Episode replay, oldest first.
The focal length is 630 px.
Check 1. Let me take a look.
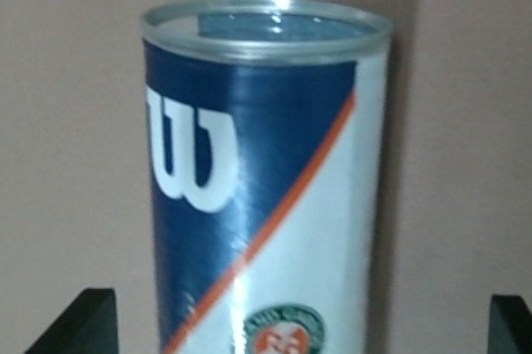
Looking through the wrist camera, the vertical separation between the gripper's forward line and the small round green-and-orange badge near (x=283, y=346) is 15 mm down.
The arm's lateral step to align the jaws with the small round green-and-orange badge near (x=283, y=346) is 7 mm to the left.
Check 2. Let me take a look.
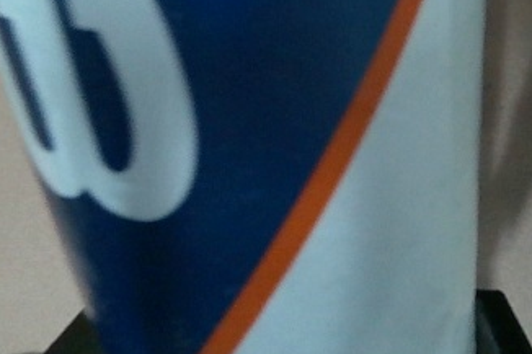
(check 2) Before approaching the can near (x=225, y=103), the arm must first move 2 mm to the left and 69 mm up.
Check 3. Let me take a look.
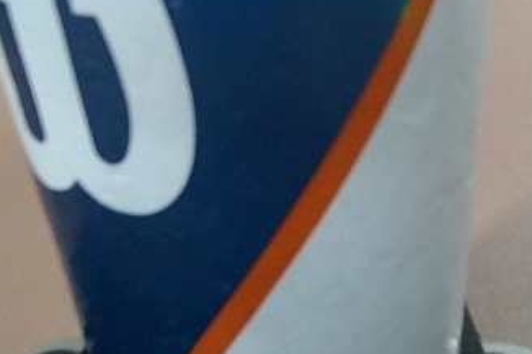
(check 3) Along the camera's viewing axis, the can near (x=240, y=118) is 67 mm out.
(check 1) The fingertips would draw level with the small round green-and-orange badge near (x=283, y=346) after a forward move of 21 mm.
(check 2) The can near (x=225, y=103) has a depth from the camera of 68 mm.
